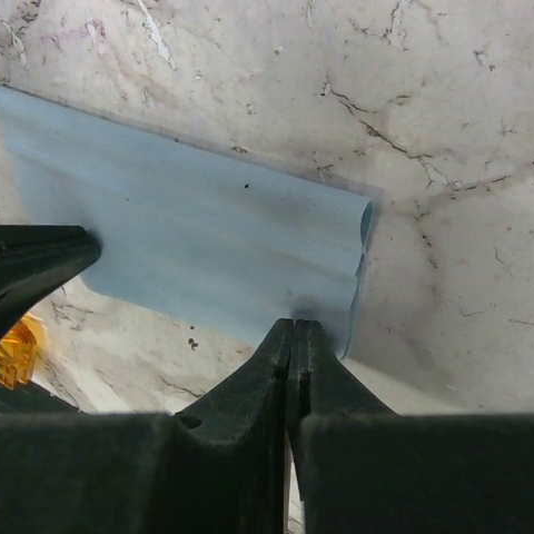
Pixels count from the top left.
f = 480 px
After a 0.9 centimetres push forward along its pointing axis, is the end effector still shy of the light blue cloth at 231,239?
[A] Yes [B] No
[A] Yes
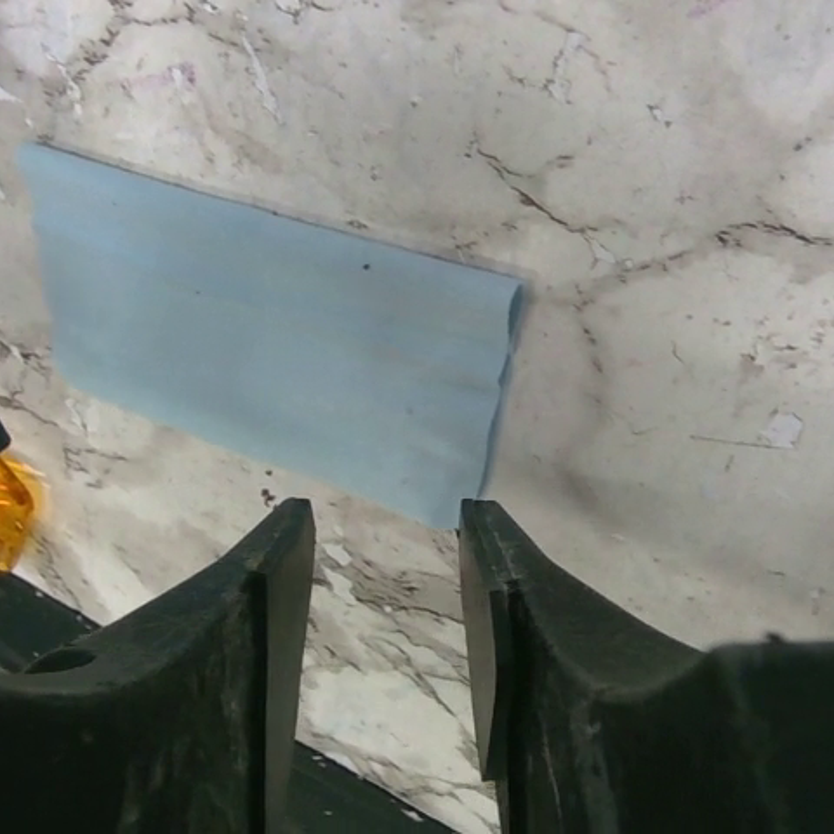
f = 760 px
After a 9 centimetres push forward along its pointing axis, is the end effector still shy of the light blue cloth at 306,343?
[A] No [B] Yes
[A] No
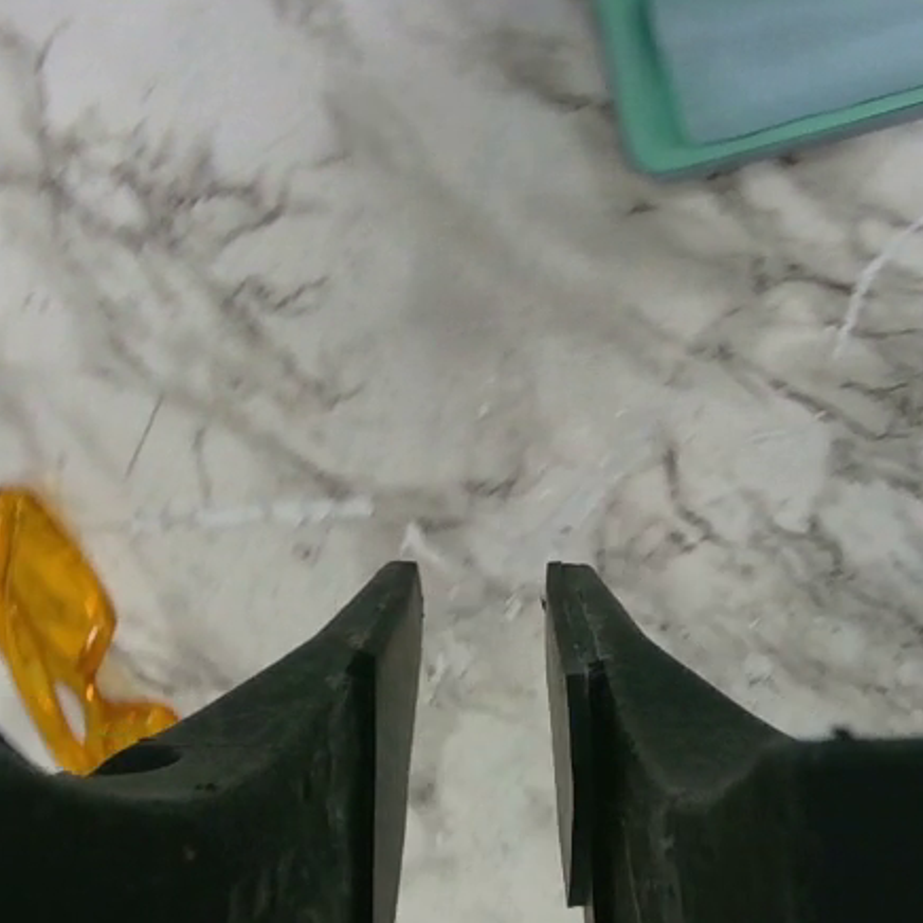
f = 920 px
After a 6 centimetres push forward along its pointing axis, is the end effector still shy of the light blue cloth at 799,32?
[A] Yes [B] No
[A] Yes
